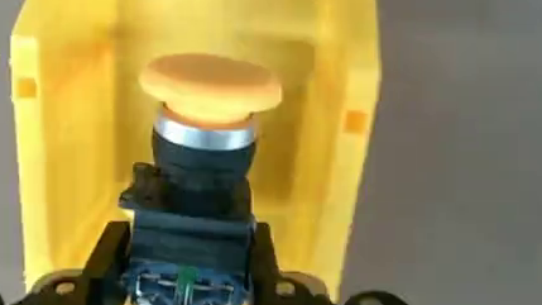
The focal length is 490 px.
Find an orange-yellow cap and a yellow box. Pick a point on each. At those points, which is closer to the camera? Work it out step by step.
Orange-yellow cap: pixel (207, 89), depth: about 12.0 cm
Yellow box: pixel (62, 106), depth: about 17.1 cm
Depths: 12.0 < 17.1
Answer: orange-yellow cap
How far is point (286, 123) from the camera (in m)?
0.23
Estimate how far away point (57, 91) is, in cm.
16.5
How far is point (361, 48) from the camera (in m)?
0.15
